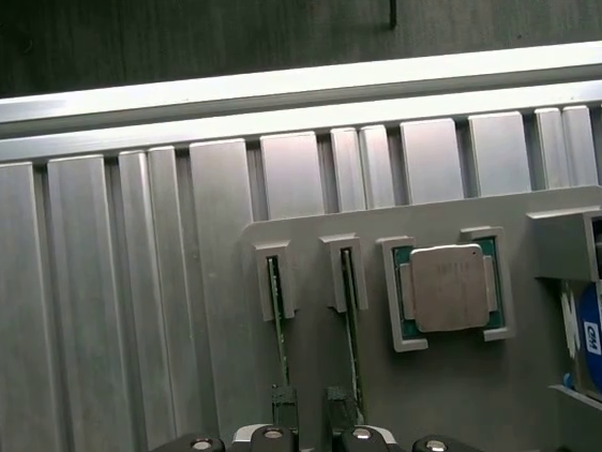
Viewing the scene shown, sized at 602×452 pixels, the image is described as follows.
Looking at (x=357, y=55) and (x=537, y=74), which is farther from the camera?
(x=357, y=55)

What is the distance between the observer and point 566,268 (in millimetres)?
212

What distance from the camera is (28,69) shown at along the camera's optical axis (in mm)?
1061

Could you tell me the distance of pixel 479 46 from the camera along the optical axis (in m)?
1.153

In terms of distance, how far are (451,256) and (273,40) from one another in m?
1.038

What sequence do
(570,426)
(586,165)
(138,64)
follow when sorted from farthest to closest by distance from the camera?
(138,64), (586,165), (570,426)

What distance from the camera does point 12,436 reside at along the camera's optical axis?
22.0 centimetres

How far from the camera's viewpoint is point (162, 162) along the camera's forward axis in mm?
235

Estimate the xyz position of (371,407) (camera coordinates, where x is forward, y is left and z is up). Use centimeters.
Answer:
(22.3, -3.8, -9.7)

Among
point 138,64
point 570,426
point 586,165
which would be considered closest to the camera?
point 570,426

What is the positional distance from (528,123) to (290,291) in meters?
0.172

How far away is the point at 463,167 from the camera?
24.7cm

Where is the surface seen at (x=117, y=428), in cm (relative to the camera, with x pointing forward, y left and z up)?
(22.3, 10.1, -11.1)

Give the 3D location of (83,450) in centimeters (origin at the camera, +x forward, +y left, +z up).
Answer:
(22.1, 11.9, -12.3)

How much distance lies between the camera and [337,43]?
1.125 metres

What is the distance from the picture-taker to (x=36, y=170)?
0.764ft

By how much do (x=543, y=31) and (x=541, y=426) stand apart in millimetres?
1254

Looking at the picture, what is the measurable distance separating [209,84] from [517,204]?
0.608 ft

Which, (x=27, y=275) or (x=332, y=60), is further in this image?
(x=332, y=60)

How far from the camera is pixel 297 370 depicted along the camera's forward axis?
0.730 feet

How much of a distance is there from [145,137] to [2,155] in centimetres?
8.0

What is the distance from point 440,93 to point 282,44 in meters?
0.961
